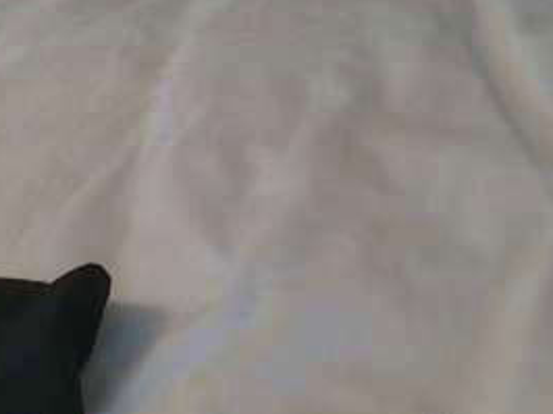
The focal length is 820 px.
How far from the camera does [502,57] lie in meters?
0.628

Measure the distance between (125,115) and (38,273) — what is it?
0.227 meters

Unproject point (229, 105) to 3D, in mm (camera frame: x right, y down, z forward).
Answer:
(-37, -79, 641)

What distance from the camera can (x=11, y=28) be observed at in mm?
1069

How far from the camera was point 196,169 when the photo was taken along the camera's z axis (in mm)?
565

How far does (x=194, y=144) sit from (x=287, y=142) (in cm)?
7.3

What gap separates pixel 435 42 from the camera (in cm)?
66.9

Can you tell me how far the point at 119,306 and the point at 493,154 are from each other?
9.44 inches

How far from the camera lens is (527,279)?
0.395 metres

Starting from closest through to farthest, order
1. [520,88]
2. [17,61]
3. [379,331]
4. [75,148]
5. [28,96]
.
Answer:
[379,331], [520,88], [75,148], [28,96], [17,61]

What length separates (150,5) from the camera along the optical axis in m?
1.003

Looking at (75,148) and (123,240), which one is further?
(75,148)

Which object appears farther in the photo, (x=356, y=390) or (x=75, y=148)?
(x=75, y=148)

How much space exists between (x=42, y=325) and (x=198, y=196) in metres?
0.165

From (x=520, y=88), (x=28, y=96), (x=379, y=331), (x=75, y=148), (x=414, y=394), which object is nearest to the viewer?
(x=414, y=394)

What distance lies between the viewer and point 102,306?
0.429m

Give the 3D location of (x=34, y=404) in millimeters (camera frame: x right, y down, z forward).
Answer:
(-113, 92, 367)

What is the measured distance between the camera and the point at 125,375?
0.400 meters

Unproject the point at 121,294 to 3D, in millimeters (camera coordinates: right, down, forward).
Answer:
(-89, 51, 462)

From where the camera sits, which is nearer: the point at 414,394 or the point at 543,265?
the point at 414,394

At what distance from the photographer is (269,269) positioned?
17.63 inches

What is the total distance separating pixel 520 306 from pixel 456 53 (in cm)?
31.5

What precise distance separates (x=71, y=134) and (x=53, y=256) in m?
0.197
